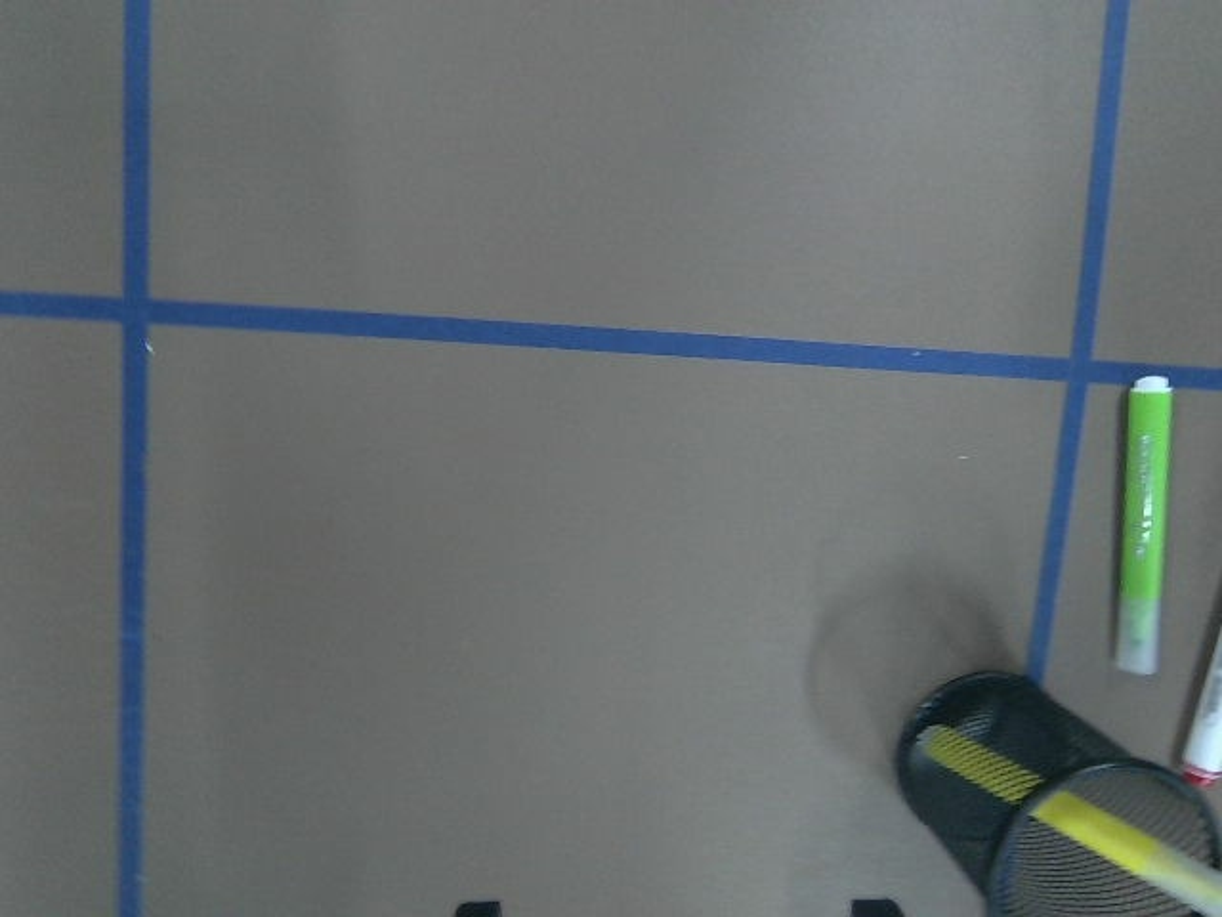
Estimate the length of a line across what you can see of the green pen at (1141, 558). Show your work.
Actual span ≈ 13.4 cm
Edge pixels: (1136, 673), (1151, 377)
Apparent span = √((1151 - 1136)² + (673 - 377)²) = 296 px
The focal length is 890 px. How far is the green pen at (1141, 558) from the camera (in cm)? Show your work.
Depth = focal length · actual span / apparent span = 890 · 13.4 / 296 = 40.3 cm
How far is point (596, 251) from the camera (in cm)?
36.9
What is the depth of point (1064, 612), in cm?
40.7
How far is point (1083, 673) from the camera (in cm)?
41.1
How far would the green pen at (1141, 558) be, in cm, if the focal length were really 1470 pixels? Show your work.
Depth = focal length · actual span / apparent span = 1470 · 13.4 / 296 = 66.5 cm
